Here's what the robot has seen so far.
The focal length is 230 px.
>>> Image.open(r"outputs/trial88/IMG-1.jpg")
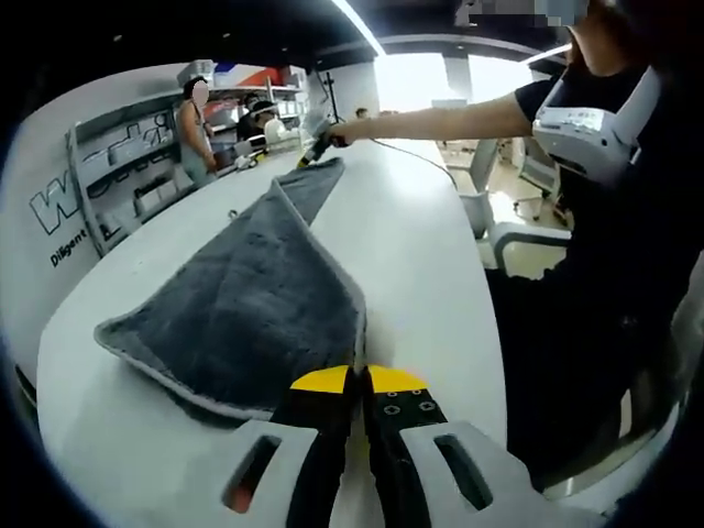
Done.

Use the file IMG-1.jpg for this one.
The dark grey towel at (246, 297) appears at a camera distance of 19.0 cm.
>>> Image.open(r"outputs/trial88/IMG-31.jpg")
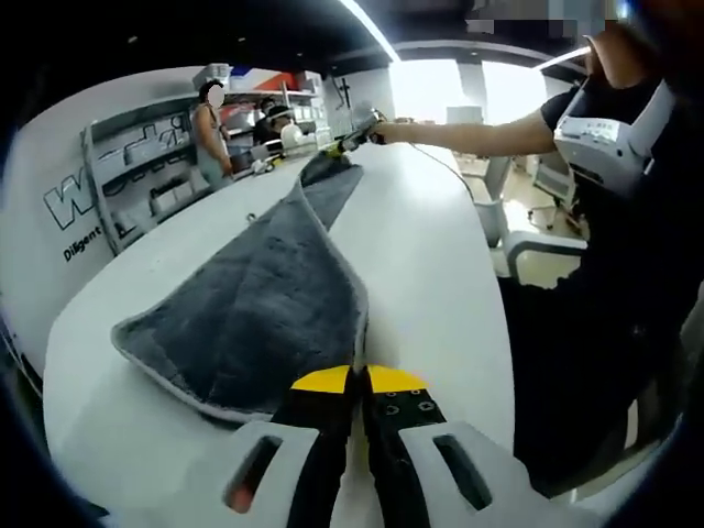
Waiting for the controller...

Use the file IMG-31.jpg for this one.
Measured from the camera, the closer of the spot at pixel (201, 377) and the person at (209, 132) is the spot at pixel (201, 377).
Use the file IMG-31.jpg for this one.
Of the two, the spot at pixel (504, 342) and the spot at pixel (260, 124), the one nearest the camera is the spot at pixel (504, 342).
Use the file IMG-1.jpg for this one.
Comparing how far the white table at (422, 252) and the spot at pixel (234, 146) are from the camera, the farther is the spot at pixel (234, 146).
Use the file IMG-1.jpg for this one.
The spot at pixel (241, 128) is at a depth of 225.4 cm.
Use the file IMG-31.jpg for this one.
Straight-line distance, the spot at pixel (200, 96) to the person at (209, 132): 58.6 cm.
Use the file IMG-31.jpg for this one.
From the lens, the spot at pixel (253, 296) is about 19.7 cm away.
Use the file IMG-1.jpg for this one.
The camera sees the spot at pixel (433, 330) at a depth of 14.7 cm.
